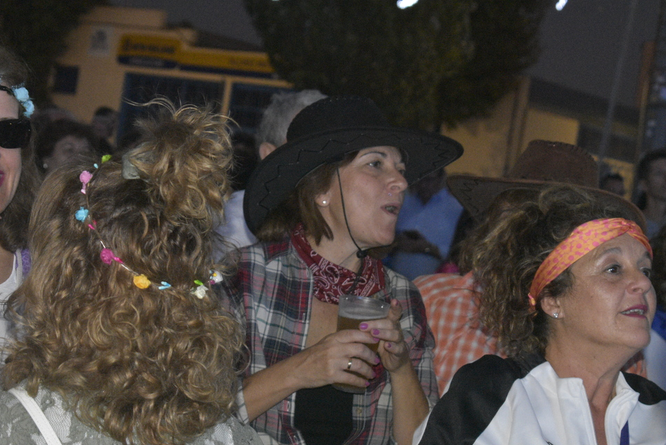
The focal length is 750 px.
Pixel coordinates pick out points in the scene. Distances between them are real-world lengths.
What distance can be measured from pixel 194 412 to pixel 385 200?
5.36 ft

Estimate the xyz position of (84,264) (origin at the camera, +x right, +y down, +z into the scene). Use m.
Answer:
(-0.61, 0.10, 1.83)

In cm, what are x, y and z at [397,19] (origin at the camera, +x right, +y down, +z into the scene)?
(175, -552, 2036)

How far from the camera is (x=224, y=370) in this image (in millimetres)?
1975

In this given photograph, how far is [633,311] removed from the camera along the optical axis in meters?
2.86

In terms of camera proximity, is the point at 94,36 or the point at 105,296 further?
the point at 94,36

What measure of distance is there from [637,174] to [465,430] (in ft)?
19.4

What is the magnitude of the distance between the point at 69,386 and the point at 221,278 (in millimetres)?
470

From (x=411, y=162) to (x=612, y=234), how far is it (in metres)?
1.09

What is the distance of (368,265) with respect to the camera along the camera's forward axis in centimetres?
327

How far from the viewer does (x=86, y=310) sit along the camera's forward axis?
1.79 meters

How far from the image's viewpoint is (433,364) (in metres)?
3.32

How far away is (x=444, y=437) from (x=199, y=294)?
45.6 inches

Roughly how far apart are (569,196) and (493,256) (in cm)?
40

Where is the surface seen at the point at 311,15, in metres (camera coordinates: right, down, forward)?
(-0.60, -5.68, 20.48)

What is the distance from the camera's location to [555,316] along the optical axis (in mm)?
2986

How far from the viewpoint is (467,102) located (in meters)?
24.8

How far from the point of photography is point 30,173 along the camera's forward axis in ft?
10.5

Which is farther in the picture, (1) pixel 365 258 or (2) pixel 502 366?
(1) pixel 365 258

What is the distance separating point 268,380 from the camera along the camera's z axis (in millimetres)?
2706

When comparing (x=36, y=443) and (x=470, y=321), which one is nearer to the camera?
(x=36, y=443)

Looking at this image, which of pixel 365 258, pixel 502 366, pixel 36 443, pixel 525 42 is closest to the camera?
pixel 36 443

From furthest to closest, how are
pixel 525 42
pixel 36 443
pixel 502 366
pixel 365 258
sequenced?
pixel 525 42
pixel 365 258
pixel 502 366
pixel 36 443
